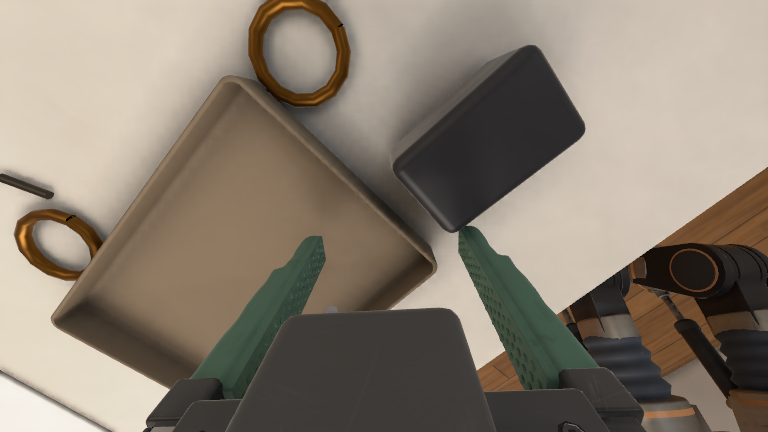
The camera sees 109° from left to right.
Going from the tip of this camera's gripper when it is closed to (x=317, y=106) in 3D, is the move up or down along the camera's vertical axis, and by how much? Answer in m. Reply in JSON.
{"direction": "up", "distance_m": 0.080}

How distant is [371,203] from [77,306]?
0.767ft

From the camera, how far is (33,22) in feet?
0.486

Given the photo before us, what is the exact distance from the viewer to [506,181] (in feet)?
0.428

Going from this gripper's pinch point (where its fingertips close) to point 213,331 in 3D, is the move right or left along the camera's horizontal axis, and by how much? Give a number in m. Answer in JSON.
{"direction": "left", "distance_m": 0.140}

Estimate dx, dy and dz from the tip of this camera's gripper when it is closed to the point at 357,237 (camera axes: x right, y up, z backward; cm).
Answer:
(-2.2, 0.2, -2.5)

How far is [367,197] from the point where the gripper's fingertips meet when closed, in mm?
31

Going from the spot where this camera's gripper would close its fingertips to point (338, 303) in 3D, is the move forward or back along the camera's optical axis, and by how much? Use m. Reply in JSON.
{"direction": "forward", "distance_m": 0.045}

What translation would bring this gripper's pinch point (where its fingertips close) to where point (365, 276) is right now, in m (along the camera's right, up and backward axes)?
(-0.017, -0.028, -0.036)

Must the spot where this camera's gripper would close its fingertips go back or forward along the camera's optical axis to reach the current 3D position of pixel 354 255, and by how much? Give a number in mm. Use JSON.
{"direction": "forward", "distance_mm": 30}

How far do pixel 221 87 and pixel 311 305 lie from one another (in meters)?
0.154

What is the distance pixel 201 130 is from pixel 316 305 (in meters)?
0.139

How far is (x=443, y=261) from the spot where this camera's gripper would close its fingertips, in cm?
5.6

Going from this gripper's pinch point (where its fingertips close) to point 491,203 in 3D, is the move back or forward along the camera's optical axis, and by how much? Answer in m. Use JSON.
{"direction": "back", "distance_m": 0.032}

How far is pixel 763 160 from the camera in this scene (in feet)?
0.586

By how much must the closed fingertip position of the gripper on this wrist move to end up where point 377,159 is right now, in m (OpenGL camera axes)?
(-0.008, 0.053, -0.008)

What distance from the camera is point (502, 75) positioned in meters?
0.115

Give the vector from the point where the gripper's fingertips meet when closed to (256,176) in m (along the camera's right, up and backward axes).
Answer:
(-0.085, 0.042, -0.009)

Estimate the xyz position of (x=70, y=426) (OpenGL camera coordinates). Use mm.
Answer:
(-293, -197, -260)

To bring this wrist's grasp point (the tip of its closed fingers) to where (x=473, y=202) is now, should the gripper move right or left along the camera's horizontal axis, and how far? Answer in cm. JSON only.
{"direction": "right", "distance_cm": 3.9}
